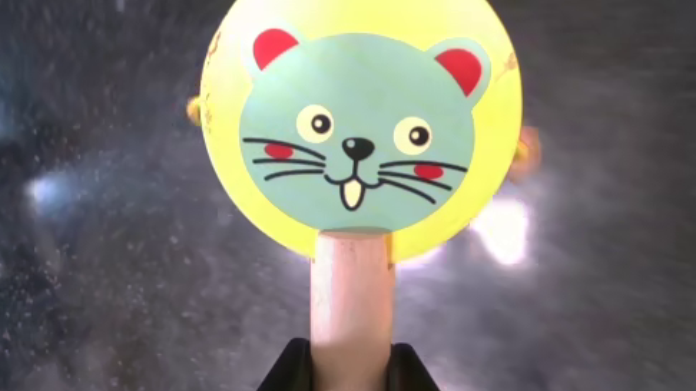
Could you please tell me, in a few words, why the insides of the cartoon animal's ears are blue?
They're actually red.
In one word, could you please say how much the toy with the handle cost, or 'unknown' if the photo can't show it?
Unknown
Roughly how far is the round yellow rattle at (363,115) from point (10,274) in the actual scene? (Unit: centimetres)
approx. 25.7 centimetres
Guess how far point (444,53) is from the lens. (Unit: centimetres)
approx. 7.7 centimetres
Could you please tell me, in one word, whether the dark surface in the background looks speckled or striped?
Speckled
